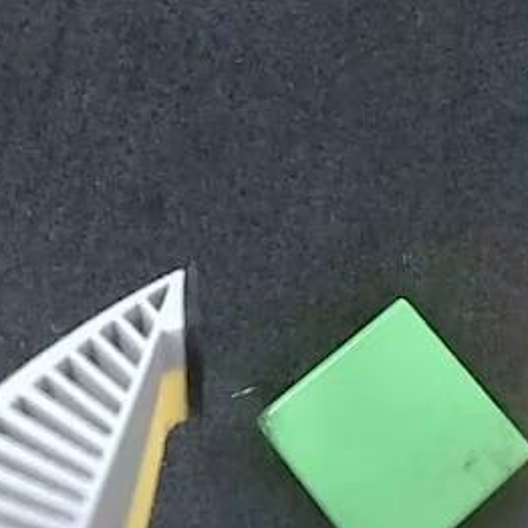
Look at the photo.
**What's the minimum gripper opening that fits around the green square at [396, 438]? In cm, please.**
roughly 3.6 centimeters

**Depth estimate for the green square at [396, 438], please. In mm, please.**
The green square at [396, 438] sits about 161 millimeters away.

